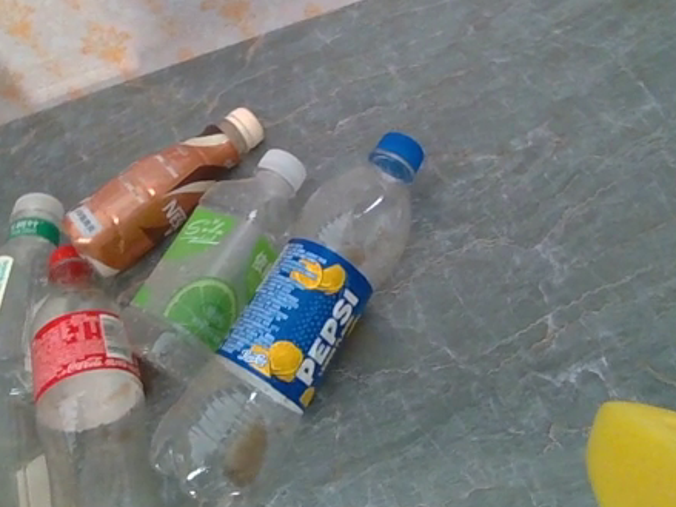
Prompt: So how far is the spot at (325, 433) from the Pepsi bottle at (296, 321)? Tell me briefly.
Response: Just about 6.8cm.

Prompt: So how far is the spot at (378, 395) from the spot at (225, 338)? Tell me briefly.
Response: Just about 8.8cm.

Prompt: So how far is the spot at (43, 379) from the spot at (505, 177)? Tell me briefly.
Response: Just about 30.3cm.

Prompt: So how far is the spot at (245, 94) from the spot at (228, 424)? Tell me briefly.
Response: Just about 31.4cm.

